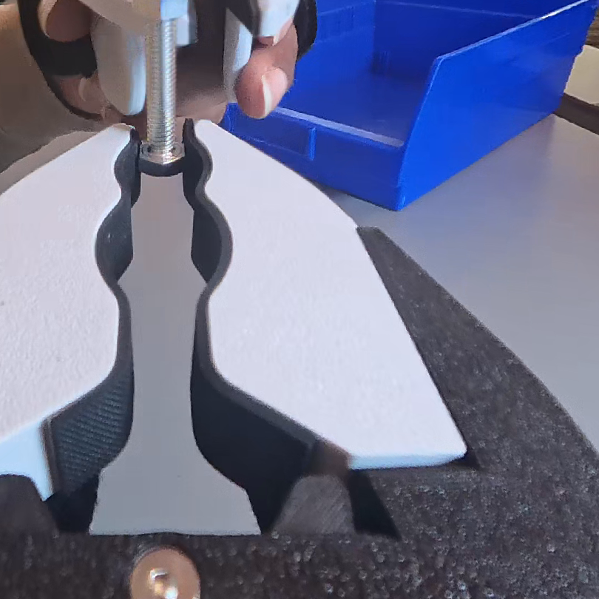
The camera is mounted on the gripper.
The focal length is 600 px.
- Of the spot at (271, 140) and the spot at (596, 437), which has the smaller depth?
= spot at (596, 437)
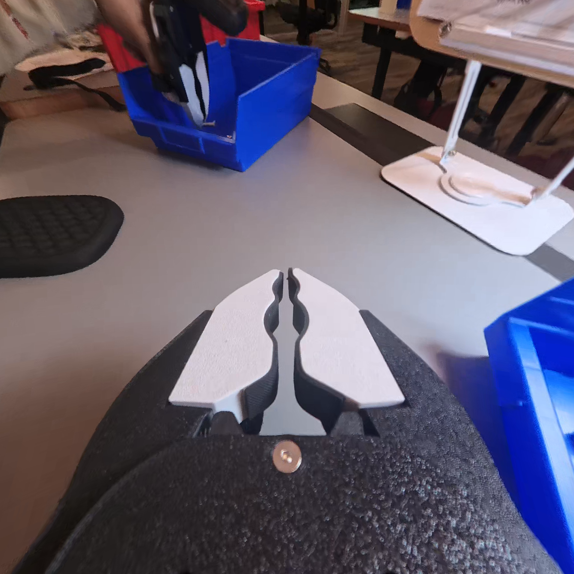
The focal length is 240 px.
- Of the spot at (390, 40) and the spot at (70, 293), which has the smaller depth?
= spot at (70, 293)
